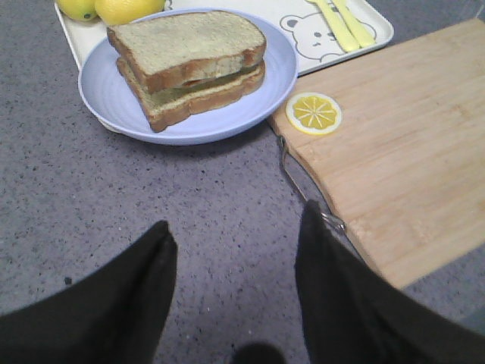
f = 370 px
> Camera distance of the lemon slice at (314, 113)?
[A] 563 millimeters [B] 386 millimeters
[B] 386 millimeters
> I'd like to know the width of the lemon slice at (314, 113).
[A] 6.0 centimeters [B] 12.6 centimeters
[A] 6.0 centimeters
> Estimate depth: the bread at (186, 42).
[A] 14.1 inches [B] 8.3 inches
[A] 14.1 inches
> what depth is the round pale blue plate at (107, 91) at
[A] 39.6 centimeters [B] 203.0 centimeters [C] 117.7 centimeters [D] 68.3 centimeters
[A] 39.6 centimeters
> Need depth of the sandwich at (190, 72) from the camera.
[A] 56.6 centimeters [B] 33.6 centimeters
[B] 33.6 centimeters
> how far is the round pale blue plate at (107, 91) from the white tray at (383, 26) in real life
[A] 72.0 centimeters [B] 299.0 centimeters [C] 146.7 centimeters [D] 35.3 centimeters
[D] 35.3 centimeters
